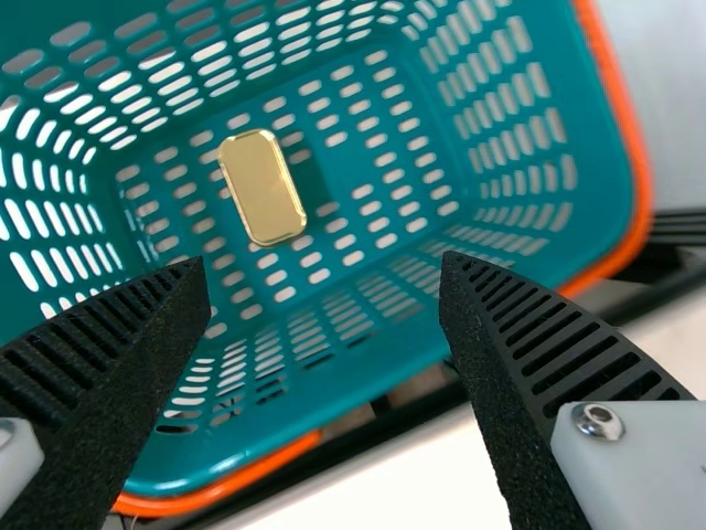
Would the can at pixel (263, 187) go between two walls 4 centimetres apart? No
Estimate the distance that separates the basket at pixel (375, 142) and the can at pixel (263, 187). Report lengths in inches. About 5.0 inches
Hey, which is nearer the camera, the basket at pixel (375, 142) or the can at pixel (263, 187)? The can
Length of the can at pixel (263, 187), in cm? About 9.5 centimetres
